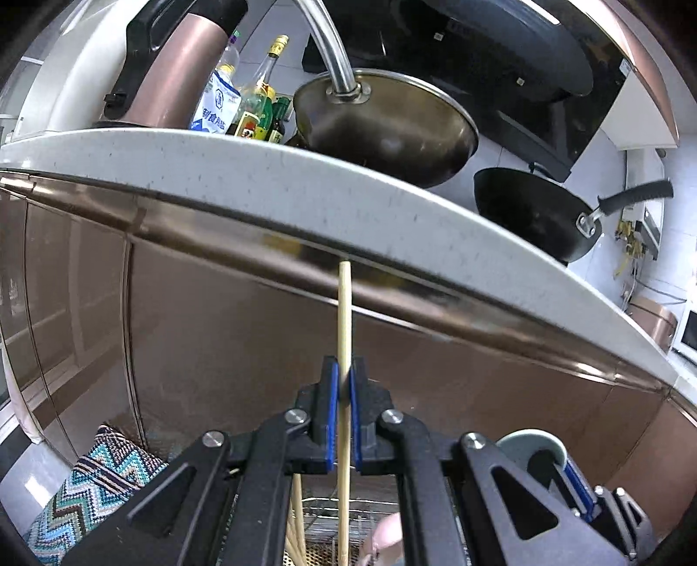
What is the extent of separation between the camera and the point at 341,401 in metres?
0.112

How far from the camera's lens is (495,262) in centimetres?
15.1

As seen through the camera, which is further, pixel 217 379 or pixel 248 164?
pixel 217 379

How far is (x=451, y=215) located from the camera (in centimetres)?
14.4

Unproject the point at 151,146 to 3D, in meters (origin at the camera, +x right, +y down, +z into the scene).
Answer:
(-0.132, -0.101, 0.126)

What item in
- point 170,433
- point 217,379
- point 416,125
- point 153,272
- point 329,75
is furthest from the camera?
point 416,125

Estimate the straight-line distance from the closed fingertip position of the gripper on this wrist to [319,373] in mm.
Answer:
56

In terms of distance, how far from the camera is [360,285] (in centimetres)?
16.0

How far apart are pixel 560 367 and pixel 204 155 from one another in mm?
333

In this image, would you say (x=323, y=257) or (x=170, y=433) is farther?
(x=170, y=433)

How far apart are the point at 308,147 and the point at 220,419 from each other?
1.359 ft

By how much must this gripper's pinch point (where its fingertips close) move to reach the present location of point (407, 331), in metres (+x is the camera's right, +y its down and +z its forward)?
(0.040, -0.010, 0.039)

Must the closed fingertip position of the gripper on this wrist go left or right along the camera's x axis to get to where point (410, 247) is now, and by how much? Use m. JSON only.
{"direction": "right", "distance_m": 0.038}

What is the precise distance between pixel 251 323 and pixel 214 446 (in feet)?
0.364

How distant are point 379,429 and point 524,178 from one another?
18.55 inches

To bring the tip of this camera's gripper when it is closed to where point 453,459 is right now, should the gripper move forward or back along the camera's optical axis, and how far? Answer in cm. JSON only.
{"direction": "back", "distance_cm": 6.6}

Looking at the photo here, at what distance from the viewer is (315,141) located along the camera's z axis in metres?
0.372

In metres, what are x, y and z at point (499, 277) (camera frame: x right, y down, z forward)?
(0.101, -0.010, 0.154)

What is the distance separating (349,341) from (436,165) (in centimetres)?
36.0

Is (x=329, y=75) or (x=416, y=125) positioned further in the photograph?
(x=416, y=125)

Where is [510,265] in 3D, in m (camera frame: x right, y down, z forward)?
(0.109, -0.018, 0.152)

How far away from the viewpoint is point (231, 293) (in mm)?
162

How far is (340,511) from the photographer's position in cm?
11.0

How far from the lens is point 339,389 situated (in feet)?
0.366

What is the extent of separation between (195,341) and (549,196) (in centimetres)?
52.1

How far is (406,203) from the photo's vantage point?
14.2cm

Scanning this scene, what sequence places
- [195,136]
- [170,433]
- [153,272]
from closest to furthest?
[195,136], [153,272], [170,433]
